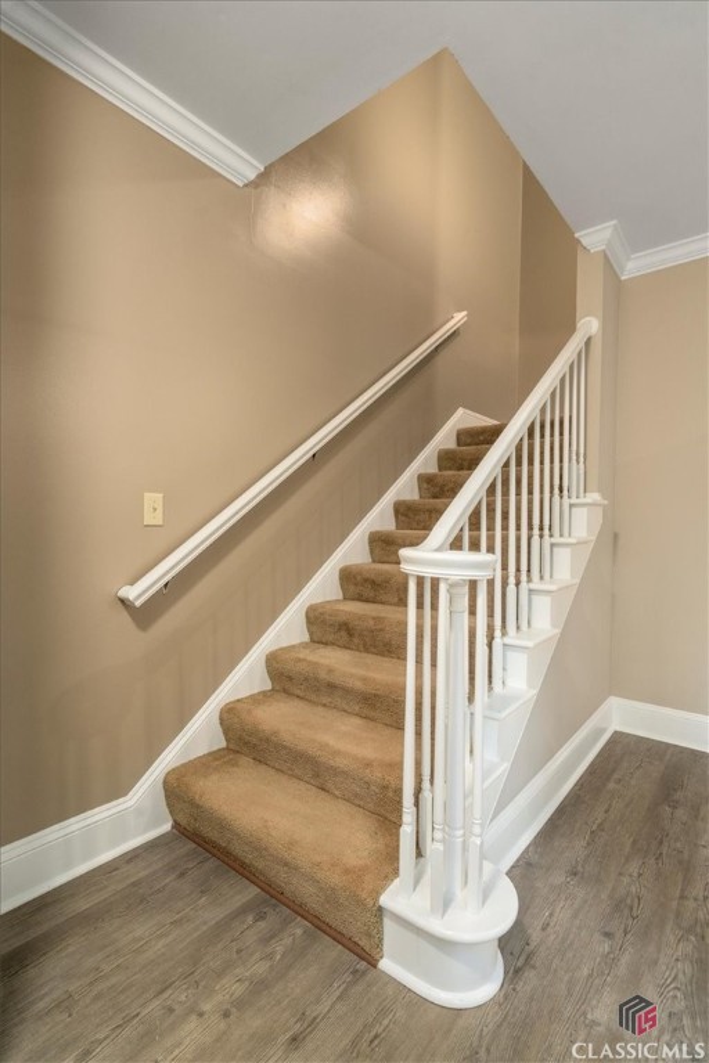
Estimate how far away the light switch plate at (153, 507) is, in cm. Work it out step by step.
Opposite edges: (153, 492), (153, 527)
True size: about 12.1 cm
Apparent size = 527 - 492 = 35 px
Focal length: about 540 px
Distance = focal length * true size / apparent size = 540 * 12.1 / 35 = 186.7 cm
